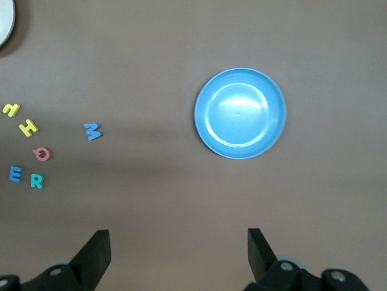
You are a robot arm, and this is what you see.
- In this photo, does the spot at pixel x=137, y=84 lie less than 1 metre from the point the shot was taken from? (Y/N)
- Y
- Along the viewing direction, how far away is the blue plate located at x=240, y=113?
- 0.529 metres.
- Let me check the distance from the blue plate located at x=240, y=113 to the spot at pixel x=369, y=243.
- Close to 0.461 metres.
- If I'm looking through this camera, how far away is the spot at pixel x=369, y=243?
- Depth: 0.578 metres.
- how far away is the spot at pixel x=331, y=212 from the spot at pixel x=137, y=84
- The distance is about 0.553 metres.
